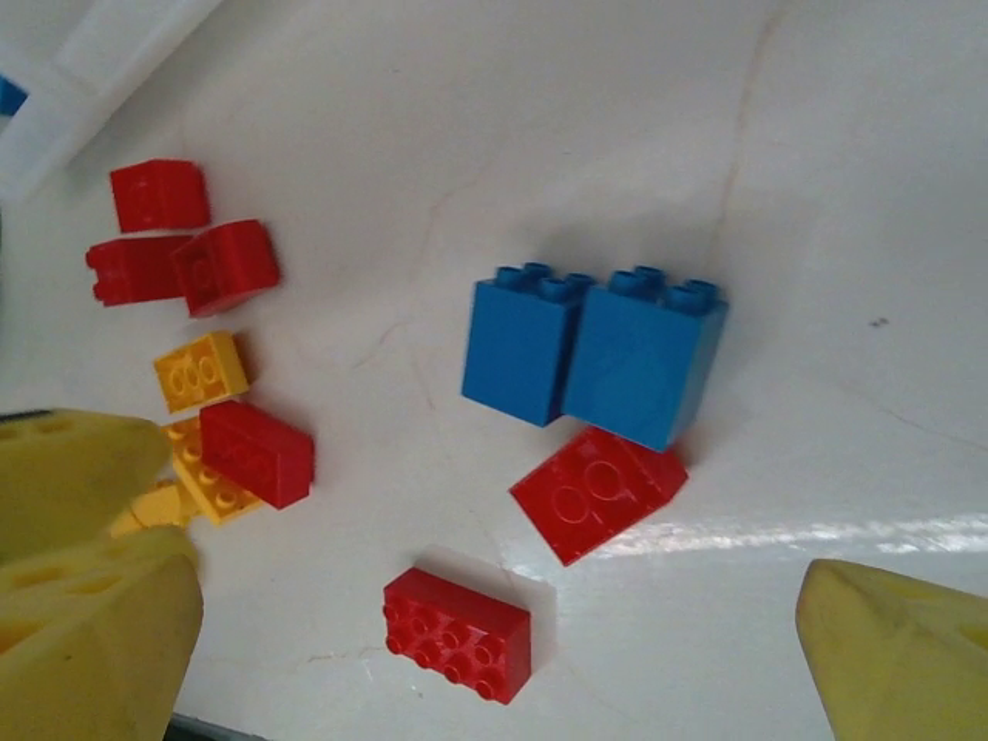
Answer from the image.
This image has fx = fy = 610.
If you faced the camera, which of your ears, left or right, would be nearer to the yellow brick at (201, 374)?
right

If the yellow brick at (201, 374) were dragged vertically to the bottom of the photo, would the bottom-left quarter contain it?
yes

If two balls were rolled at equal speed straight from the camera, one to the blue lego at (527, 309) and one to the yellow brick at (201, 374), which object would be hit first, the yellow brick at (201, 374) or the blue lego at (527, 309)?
the blue lego

